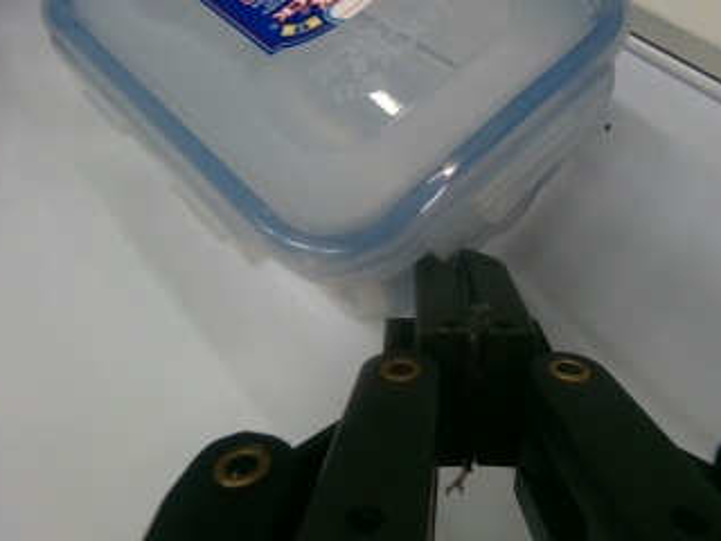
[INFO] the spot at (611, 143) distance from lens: 5.3in
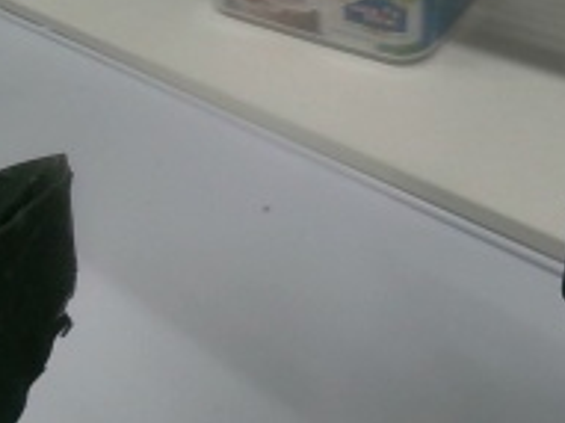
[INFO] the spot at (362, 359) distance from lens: 7.6in
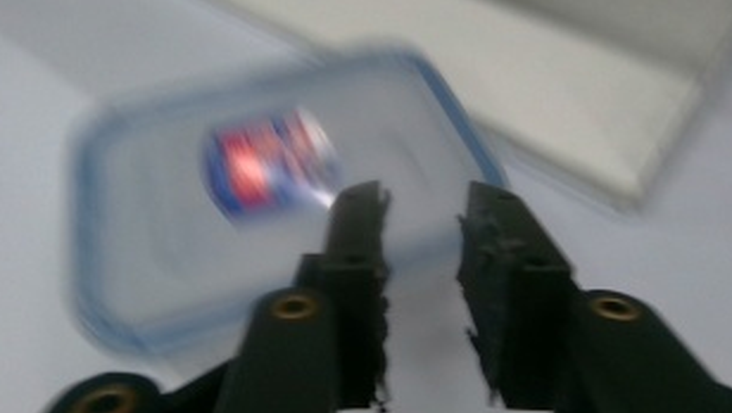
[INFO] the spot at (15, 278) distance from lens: 7.7in
